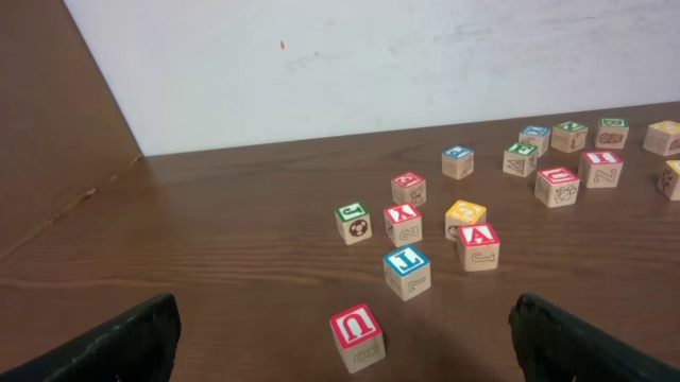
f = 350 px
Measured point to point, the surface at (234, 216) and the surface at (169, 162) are 29.7 cm apart.
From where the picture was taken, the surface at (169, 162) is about 66.7 cm away.
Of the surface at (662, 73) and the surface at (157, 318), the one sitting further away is the surface at (662, 73).
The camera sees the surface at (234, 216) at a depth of 46.0 cm.
